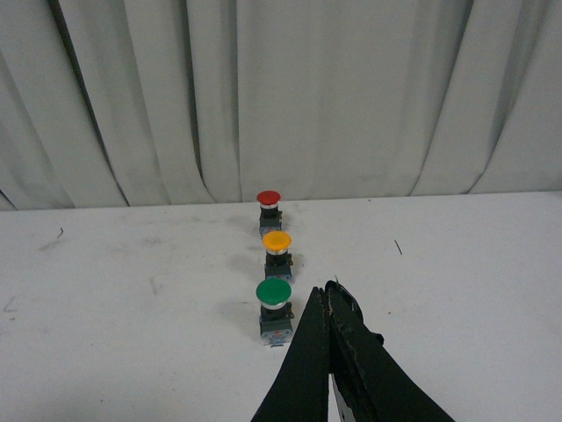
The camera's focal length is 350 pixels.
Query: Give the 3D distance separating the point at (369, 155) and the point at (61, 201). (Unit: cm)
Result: approximately 60.8 centimeters
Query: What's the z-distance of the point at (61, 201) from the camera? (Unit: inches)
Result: approximately 27.3 inches
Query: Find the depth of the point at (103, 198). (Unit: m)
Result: approximately 0.684 meters
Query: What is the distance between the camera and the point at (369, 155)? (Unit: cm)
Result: approximately 63.0 centimeters
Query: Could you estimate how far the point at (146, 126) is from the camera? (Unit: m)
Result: approximately 0.594 meters
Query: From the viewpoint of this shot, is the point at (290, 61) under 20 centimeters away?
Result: no
